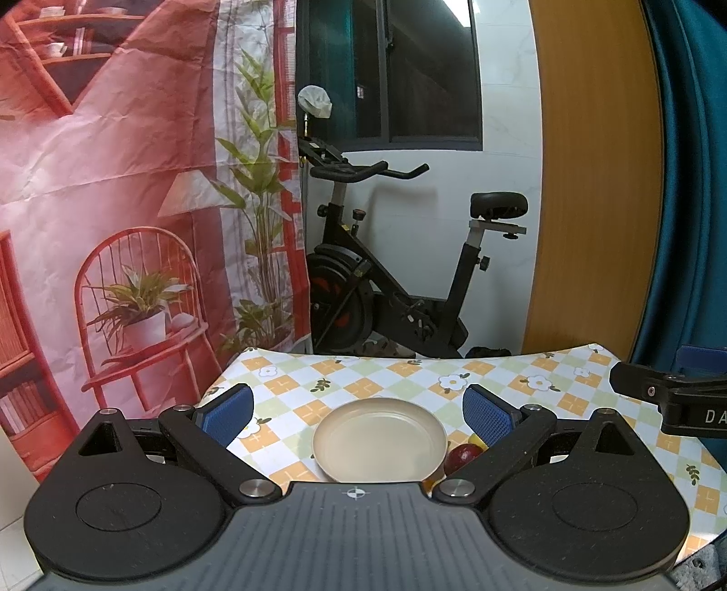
Q: 2 m — is the surface at [359, 291] closer than that to the camera?
A: yes
Q: The surface at [380, 211] further away than the surface at [245, 445]?
A: yes
Q: Along the viewing direction, how far away is the surface at [329, 306] (m)?
A: I'd estimate 1.46 m.
Q: Now determine: the surface at [419, 108] or the surface at [283, 125], which is farther from the camera?
A: Looks like the surface at [419, 108].
